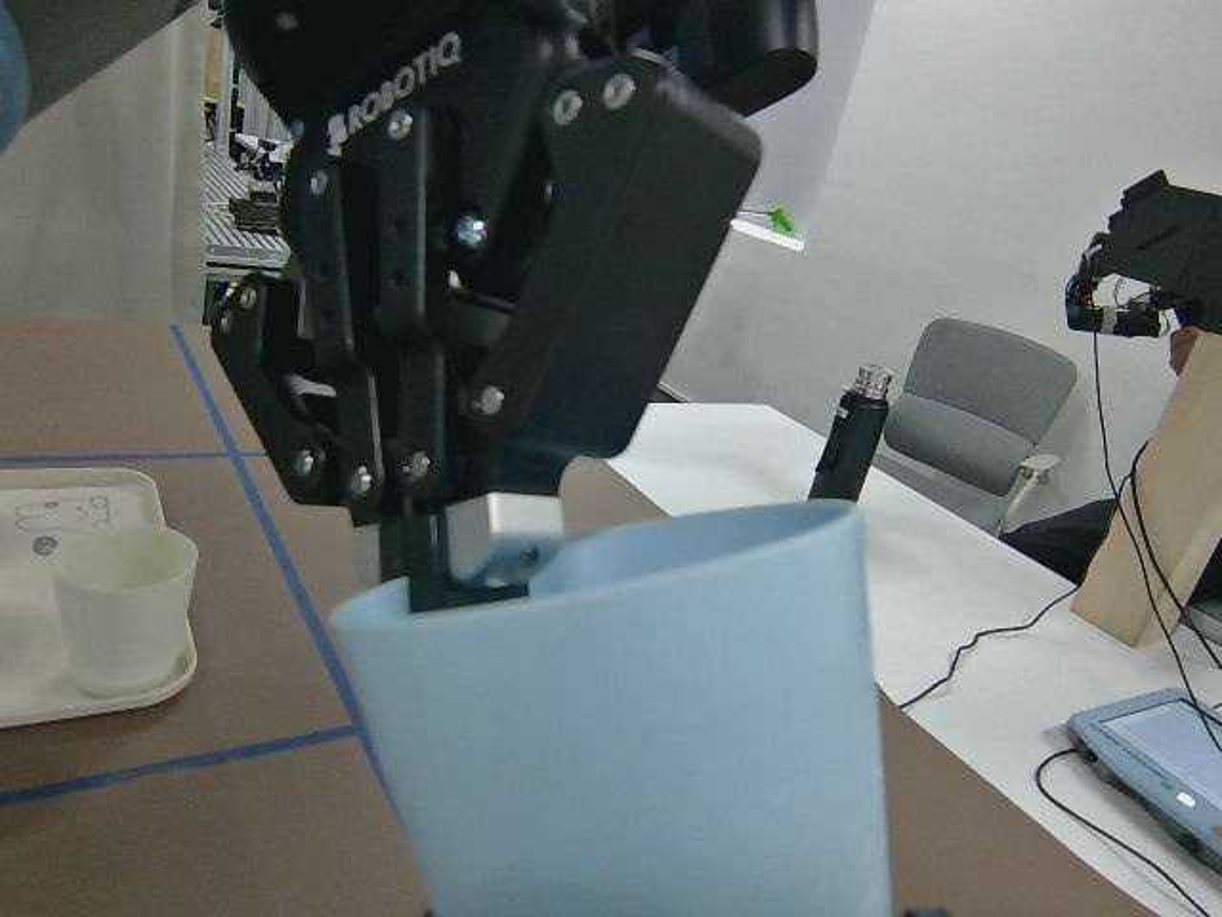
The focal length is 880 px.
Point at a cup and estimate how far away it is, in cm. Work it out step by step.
Pixel: (111, 619)
Opposite edges: (122, 529), (134, 692)
Apparent size = sqrt((134 - 122)^2 + (692 - 529)^2) = 163 px
True size ≈ 9.9 cm
Distance from the camera = focal length * true size / apparent size = 880 * 9.9 / 163 = 53.4 cm
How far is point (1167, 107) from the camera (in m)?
2.211
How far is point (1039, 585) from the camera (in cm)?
124.9
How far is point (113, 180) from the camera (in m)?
1.524
